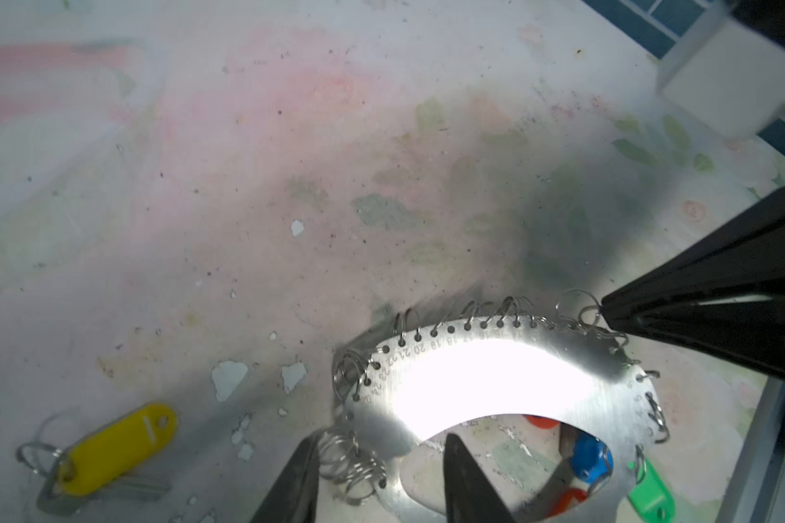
Lining my fingers up with the yellow tag at [112, 450] takes a sideways move of 12.6 cm to the left.
Measured at the fingertips, my distance to the green tag at [652, 498] is 20.2 cm.
In this camera frame, the fingers aim at the yellow tag at [112, 450] once they move down.
Looking down the gripper's axis, the fingertips are behind the yellow tag at [112, 450] by 4.0 cm.
